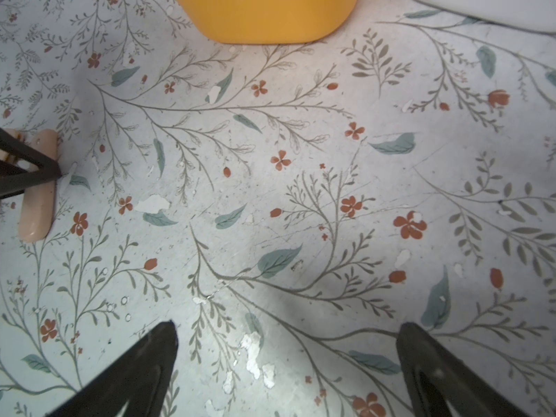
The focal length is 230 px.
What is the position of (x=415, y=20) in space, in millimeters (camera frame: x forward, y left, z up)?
(167, -102, 130)

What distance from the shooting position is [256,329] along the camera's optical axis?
0.493 ft

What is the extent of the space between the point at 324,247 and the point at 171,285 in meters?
0.11

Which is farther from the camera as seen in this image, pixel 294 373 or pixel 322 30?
pixel 322 30

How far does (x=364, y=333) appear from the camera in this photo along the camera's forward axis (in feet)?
0.44

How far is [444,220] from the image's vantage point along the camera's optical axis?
0.442ft

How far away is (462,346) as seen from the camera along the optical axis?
0.12 metres

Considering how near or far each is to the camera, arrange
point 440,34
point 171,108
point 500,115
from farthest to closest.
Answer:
point 171,108 → point 440,34 → point 500,115

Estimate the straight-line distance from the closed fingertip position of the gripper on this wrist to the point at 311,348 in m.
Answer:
0.05

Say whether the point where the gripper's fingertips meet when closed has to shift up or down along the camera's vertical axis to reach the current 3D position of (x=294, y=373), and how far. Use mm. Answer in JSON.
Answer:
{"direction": "down", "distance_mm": 42}

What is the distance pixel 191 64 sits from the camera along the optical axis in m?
0.21

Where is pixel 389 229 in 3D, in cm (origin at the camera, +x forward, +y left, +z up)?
(14.2, -6.9, -1.2)

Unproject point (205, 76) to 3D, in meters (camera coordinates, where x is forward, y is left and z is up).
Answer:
(0.207, 0.064, 0.109)

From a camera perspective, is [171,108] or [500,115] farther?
[171,108]

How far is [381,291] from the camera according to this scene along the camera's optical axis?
0.14 metres

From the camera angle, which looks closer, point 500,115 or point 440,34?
point 500,115

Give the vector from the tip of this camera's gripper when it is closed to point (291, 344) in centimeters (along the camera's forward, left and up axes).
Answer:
(4.7, -0.4, -2.8)

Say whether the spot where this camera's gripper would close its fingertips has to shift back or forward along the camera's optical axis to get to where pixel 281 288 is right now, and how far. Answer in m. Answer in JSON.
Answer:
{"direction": "forward", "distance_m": 0.056}

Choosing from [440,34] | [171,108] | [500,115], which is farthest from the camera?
[171,108]

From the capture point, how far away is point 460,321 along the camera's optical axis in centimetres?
12.3

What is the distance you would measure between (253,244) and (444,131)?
0.470 ft

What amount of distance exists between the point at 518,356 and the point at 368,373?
74mm

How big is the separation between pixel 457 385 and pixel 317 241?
0.311 ft

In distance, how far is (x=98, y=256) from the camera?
194 mm

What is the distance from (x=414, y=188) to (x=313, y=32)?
12.9cm

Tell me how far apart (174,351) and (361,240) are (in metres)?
0.11

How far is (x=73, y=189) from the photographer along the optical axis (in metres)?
0.22
